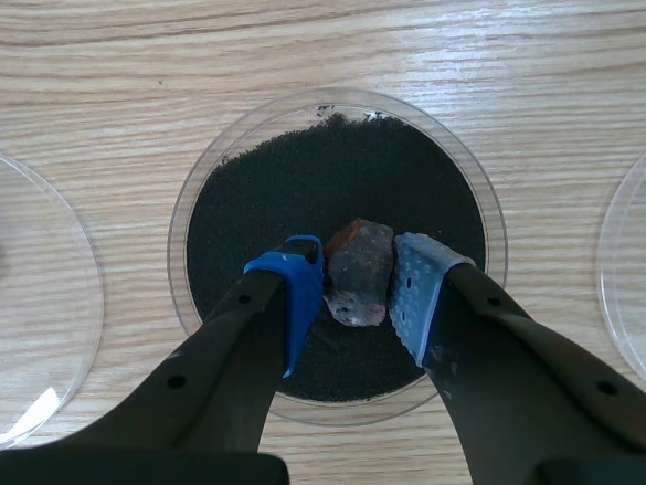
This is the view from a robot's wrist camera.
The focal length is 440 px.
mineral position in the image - x=360, y=269
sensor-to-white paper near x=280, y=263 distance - no white paper in view
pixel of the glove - not in frame
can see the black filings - yes
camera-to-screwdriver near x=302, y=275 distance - not in frame
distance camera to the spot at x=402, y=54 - 0.128 m
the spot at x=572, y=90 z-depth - 0.128 m
